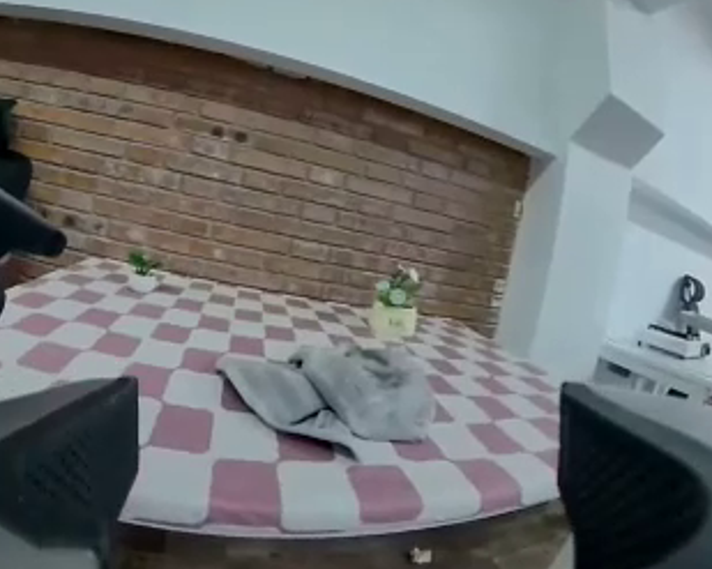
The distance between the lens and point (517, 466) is 42.3 centimetres.
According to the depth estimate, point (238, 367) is 44.4 centimetres from the camera.
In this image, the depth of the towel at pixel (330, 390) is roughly 43.2 centimetres.
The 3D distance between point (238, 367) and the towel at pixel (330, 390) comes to 12.3 centimetres.
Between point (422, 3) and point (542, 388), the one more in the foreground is point (542, 388).
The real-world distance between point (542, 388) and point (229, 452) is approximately 65.6 centimetres.
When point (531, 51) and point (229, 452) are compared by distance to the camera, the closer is point (229, 452).
